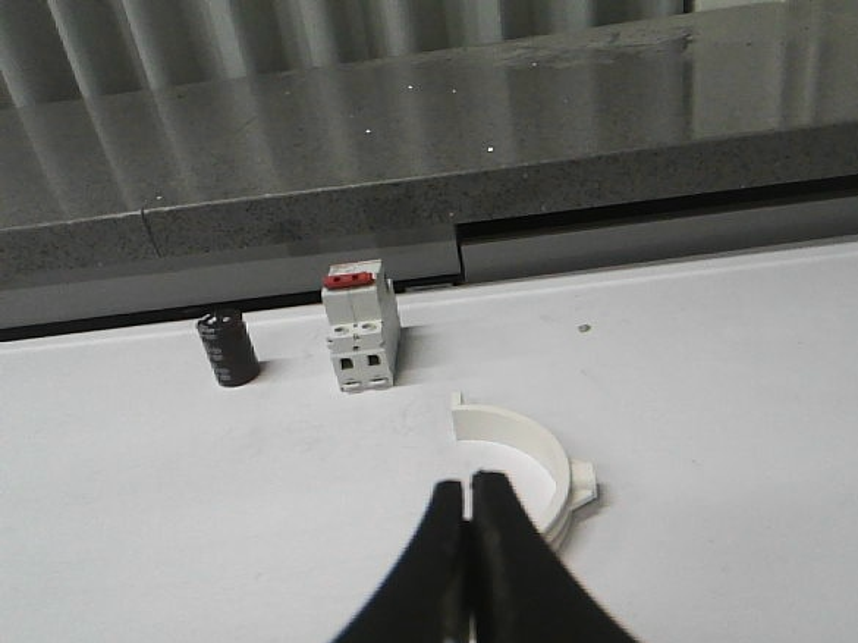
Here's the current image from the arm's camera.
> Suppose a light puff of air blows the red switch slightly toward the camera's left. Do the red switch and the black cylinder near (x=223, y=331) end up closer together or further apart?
closer together
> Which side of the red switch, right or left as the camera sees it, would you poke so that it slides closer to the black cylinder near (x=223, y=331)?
right
